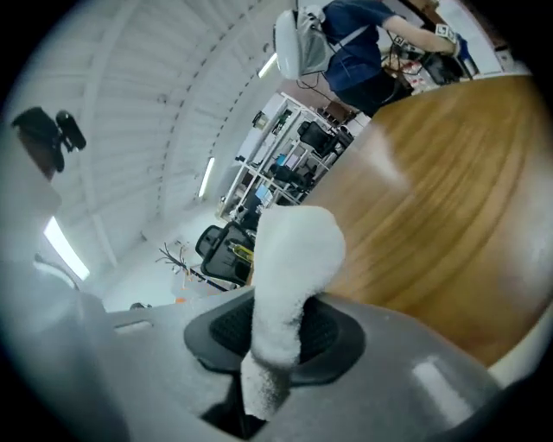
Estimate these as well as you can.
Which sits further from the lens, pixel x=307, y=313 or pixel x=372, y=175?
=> pixel x=372, y=175
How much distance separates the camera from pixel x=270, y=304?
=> approx. 7.6 cm
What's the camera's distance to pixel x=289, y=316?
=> approx. 7.4 cm
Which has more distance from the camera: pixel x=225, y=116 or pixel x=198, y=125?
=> pixel x=225, y=116
